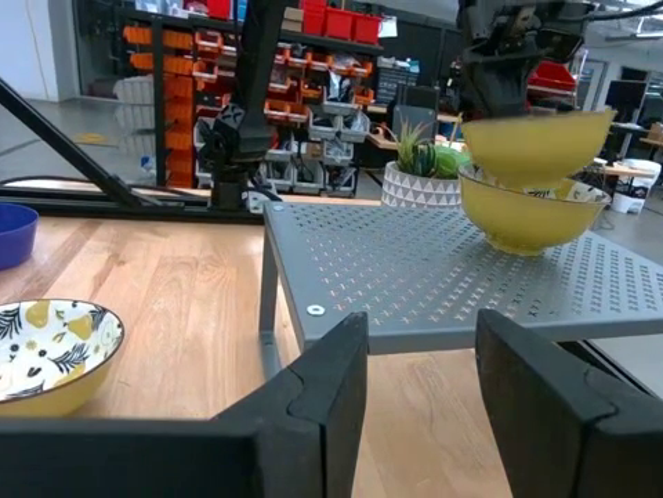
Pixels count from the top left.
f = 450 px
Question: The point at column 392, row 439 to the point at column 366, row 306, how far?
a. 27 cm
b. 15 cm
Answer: b

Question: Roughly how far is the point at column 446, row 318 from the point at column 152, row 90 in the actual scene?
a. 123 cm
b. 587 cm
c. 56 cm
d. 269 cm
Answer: d

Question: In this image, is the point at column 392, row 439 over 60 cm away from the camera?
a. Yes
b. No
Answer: b

